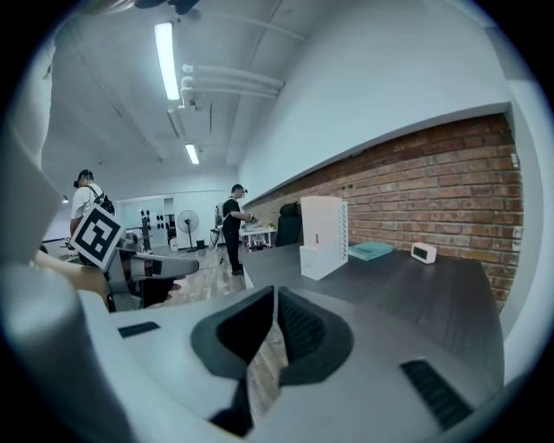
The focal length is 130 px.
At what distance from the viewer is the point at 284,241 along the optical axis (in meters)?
1.59

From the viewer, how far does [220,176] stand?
4.67m

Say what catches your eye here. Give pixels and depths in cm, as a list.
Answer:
- holder [322, 235]: 48.7 cm

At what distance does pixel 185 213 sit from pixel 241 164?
2.63m

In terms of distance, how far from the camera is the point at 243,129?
2.77 m

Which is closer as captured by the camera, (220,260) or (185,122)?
(185,122)

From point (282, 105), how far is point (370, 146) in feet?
4.71

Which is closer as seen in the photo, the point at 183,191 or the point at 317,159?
the point at 317,159

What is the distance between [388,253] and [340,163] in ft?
2.52

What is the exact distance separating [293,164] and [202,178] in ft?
14.40

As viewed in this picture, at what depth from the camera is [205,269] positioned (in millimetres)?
2482

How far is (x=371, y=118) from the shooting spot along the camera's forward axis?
556 millimetres

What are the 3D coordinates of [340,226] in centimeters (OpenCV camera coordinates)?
(28.8, 2.5, 57.3)

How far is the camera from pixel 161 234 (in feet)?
14.08

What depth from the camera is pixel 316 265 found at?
1.558ft

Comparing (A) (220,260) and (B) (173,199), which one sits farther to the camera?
(B) (173,199)

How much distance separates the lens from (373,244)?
730mm

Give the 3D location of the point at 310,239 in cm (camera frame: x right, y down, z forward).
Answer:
(12.1, 7.1, 48.9)
